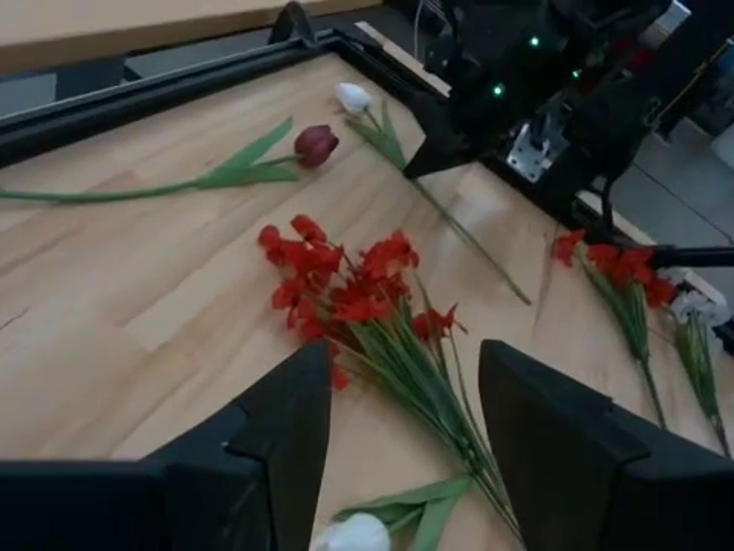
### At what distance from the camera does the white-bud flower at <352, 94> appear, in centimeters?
Roughly 59.9 centimeters from the viewpoint.

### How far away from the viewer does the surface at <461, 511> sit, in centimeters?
Somewhere near 31.3 centimeters.

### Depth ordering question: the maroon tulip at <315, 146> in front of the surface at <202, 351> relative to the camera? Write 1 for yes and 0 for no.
0

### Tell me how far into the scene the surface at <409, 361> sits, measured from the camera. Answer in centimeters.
Its depth is about 34.3 centimeters.

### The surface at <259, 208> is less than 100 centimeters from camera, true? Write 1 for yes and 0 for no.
1

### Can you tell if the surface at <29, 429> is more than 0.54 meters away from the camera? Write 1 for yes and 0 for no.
0

